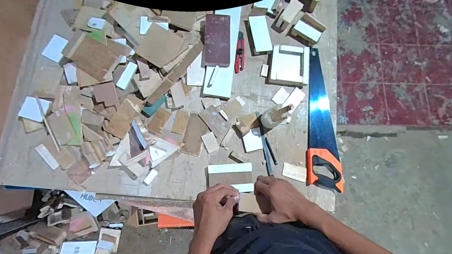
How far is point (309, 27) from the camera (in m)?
0.737
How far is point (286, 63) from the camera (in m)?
0.722
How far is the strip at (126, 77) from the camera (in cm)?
68.1
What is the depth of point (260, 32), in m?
0.738
